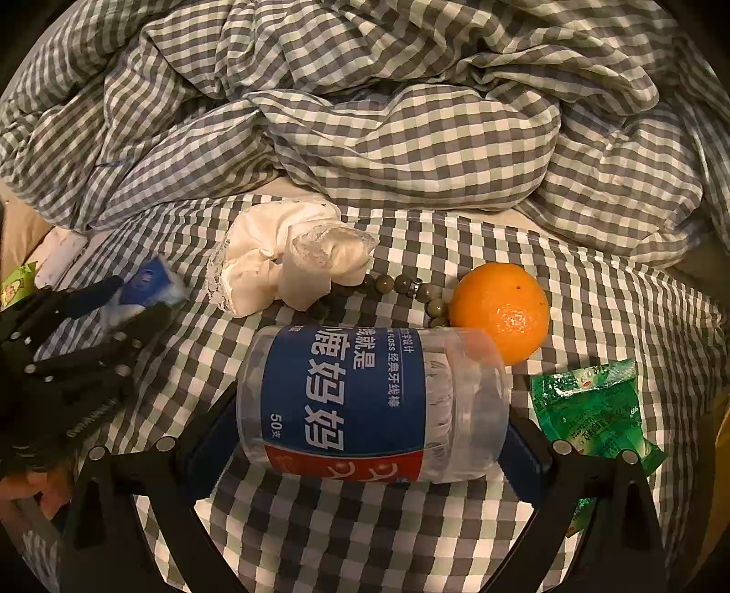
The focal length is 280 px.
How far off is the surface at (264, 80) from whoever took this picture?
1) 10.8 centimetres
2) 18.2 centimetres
2)
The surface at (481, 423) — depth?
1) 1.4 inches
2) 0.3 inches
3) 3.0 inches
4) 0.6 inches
3)
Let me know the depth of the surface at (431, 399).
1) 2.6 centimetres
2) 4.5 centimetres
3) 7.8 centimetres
3)
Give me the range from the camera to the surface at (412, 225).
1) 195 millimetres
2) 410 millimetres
1)
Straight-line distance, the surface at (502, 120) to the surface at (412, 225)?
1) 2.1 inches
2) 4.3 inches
2)
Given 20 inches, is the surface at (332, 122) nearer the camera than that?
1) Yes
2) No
1)
